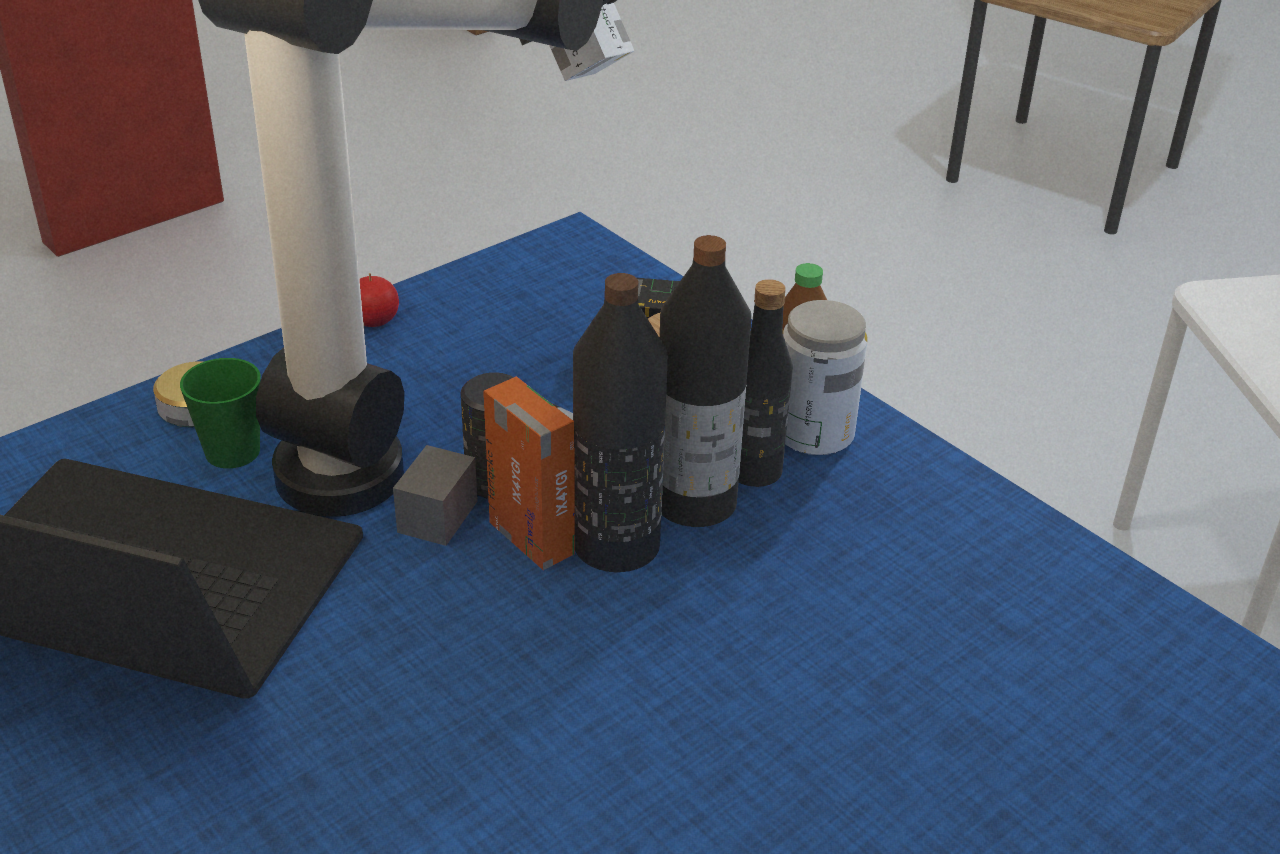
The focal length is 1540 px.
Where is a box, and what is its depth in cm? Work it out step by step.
Position in the image: (530, 471)
Opposite edges: (527, 385), (535, 563)
Size in pixels = sqrt((535 - 527)^2 + (563 - 385)^2) = 178 px
Physical size: about 18.2 cm
Depth = focal length * physical size / size in pixels = 1540 * 18.2 / 178 = 157.5 cm
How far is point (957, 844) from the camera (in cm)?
127.7
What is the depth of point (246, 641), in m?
1.43
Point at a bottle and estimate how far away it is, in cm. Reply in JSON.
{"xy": [766, 389], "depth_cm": 156.5}
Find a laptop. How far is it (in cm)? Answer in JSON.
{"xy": [155, 592], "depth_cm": 125.9}
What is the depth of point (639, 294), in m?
1.79
